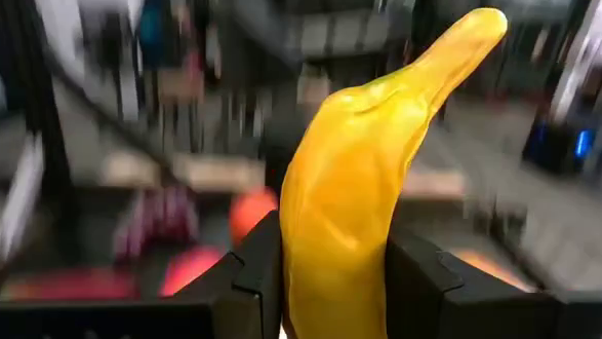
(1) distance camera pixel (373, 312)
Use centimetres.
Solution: 8.2
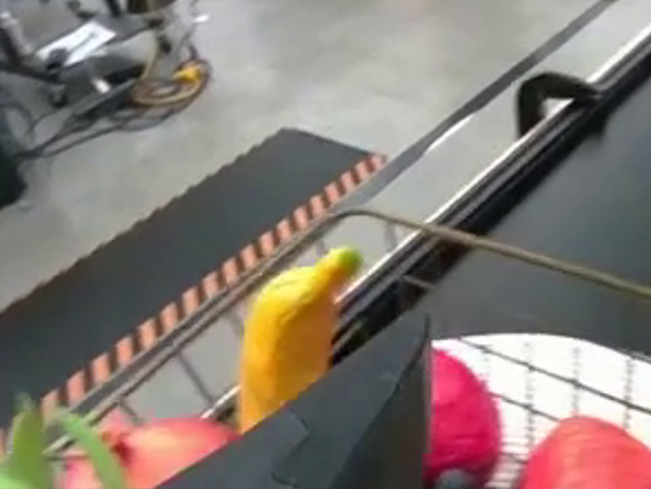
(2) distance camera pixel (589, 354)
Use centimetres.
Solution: 40.1
